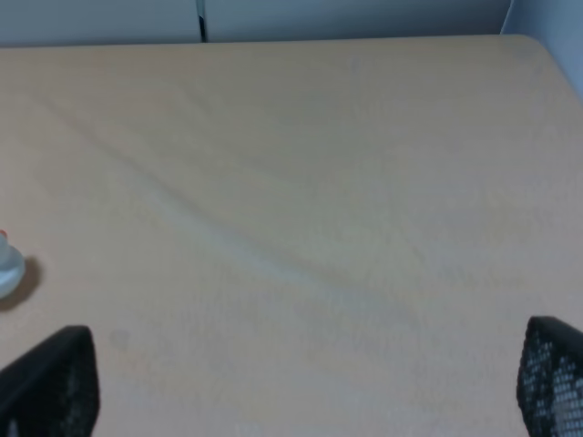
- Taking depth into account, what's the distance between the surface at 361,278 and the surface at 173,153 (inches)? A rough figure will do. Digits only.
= 9
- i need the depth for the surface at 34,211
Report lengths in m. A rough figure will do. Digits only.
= 0.47
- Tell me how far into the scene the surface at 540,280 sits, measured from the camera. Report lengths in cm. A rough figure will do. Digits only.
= 44
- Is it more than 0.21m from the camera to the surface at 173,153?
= yes
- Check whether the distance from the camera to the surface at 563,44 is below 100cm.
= yes
